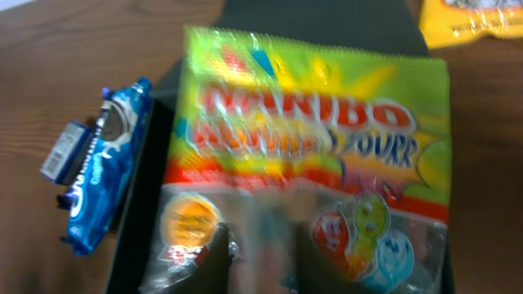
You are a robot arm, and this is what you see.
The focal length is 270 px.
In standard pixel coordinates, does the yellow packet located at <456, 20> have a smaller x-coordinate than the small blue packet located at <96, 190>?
no
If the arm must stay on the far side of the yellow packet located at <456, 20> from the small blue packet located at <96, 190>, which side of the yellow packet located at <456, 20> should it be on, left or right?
right
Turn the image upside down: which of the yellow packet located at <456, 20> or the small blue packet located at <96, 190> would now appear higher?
the small blue packet
